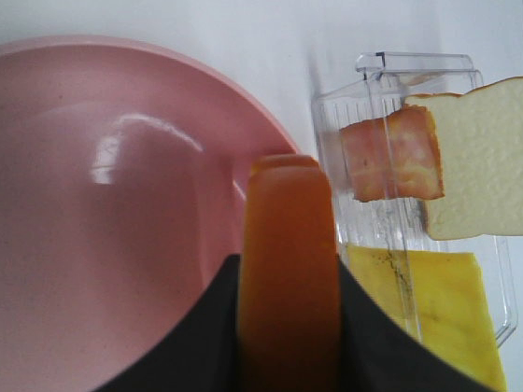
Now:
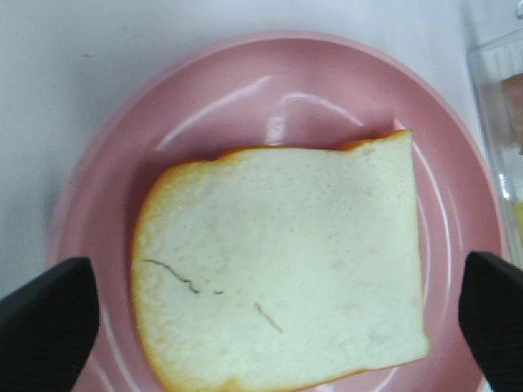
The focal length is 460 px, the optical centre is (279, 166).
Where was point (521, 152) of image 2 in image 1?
[355, 197]
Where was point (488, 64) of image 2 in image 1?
[329, 113]
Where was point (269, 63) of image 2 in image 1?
[106, 74]
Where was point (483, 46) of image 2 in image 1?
[325, 95]
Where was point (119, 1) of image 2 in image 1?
out of view
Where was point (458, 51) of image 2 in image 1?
[303, 97]
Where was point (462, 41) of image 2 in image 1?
[307, 88]
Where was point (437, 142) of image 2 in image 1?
hidden
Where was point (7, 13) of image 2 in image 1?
out of view
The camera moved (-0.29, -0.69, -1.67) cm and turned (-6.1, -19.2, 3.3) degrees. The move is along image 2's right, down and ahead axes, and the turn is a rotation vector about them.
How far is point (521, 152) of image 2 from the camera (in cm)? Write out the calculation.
Match in image 1: (355, 197)
Lens distortion: small
Corrected for the turn = (355, 197) rotated by (6.1, 19.2, -3.3) degrees = (530, 138)
Parallax in y = 138 - 152 = -14 px
Pixels from centre = 138 - 166 = -28 px
Depth = (focal length * move down - pixels from centre * move ahead) / parallax = (460 * (-0.69) - (-28) * (-1.67)) / (-14) = (-317.4 - 46.76) / (-14) = -364.16 / (-14) = 26.0 cm
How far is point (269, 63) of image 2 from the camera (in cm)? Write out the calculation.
Match in image 1: (106, 74)
Lens distortion: small
Corrected for the turn = (106, 74) rotated by (6.1, 19.2, -3.3) degrees = (259, 35)
Parallax in y = 35 - 63 = -28 px
Pixels from centre = 35 - 166 = -131 px
Depth = (focal length * move down - pixels from centre * move ahead) / parallax = (460 * (-0.69) - (-131) * (-1.67)) / (-28) = (-317.4 - 218.77) / (-28) = -536.17 / (-28) = 19.1 cm
